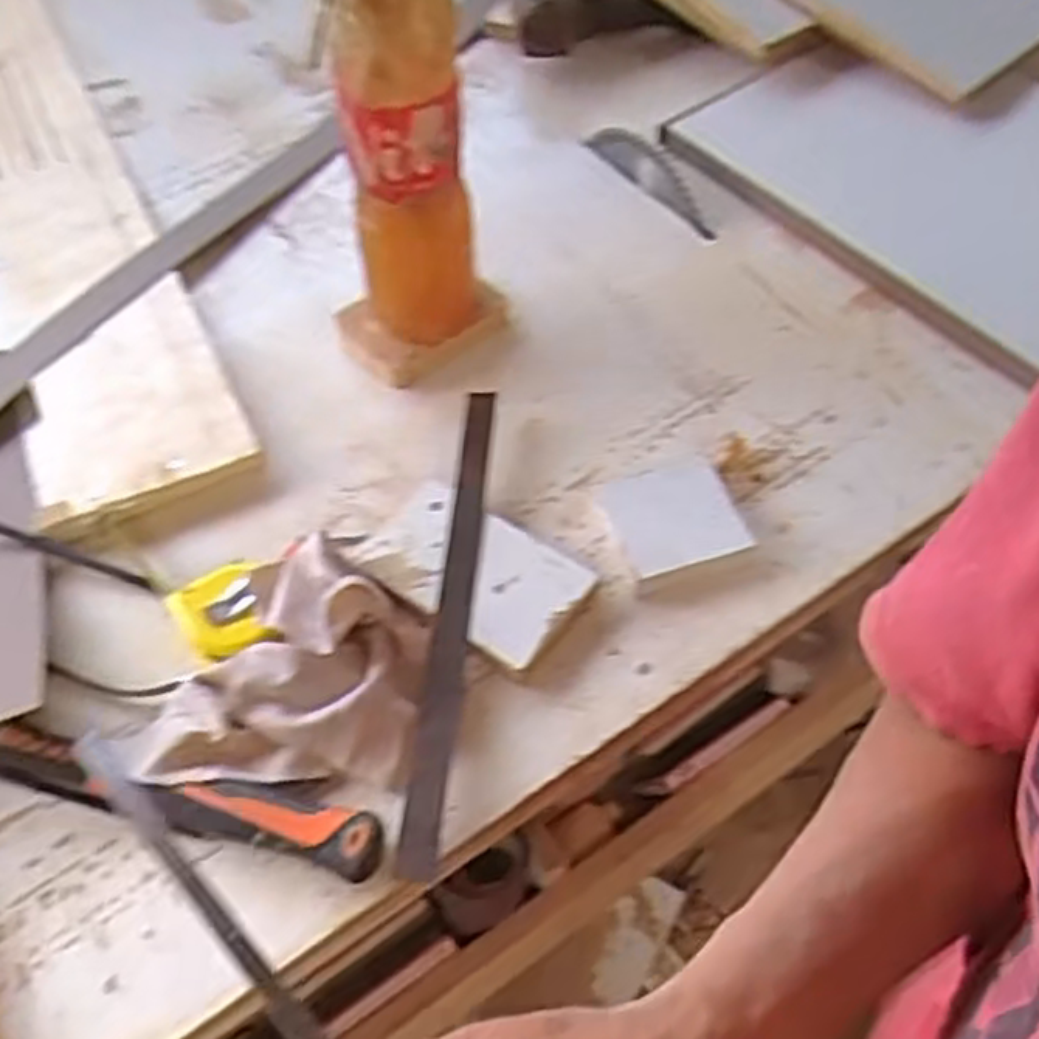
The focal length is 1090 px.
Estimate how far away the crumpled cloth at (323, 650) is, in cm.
62.2
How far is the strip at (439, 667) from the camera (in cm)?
65.8
